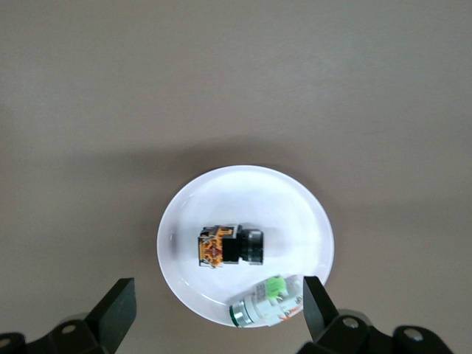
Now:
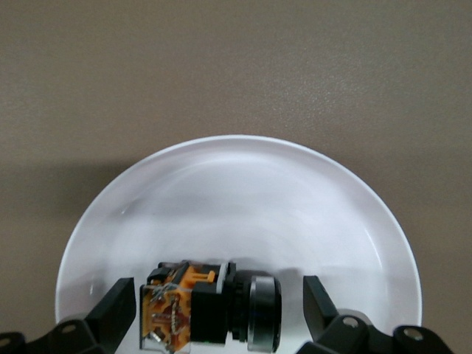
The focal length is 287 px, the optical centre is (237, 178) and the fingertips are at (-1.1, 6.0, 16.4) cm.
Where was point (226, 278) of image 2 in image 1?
[237, 232]
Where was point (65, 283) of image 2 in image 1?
[160, 234]
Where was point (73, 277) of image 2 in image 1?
[164, 231]
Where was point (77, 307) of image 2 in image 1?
[165, 245]
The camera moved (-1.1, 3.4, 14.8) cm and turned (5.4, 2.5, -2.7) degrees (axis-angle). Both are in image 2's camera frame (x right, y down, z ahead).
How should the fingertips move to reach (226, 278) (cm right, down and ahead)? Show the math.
In image 1: (237, 232)
Lens distortion: small, but the parallax is too slight for a reliable depth
Depth ≈ 14.5 cm
Right of the camera = (x - centre x) * depth / focal length = (226 - 237) * 14.5 / 287 = -0.6 cm
Down from the camera = (y - centre y) * depth / focal length = (278 - 178) * 14.5 / 287 = 5.1 cm
From the fingertips = (right, down, depth) - fingertips = (-0.6, 5.1, 14.5) - (-1.1, 6.0, 16.4) = (0.5, -0.9, -1.9) cm
Between the fingers? maybe
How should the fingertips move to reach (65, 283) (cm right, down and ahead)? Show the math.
In image 1: (160, 234)
Lens distortion: small
Corrected for the turn = (160, 234) rotated by (-5.4, -2.5, 2.7) degrees = (141, 259)
Disparity in x = 141 - 65 = 76 px
Pixels from centre = 141 - 237 = -96 px
Depth = (focal length * move right - pixels from centre * move ahead) / disparity = (287 * (-1.1) - (-96) * 14.8) / 76 = (-315.7 - (-1420.8)) / 76 = 1105.1 / 76 = 14.5 cm
Right of the camera = (x - centre x) * depth / focal length = (65 - 237) * 14.5 / 287 = -8.7 cm
Down from the camera = (y - centre y) * depth / focal length = (283 - 178) * 14.5 / 287 = 5.3 cm
From the fingertips = (right, down, depth) - fingertips = (-8.7, 5.3, 14.5) - (-1.1, 6.0, 16.4) = (-7.6, -0.7, -1.9) cm
Between the fingers? no
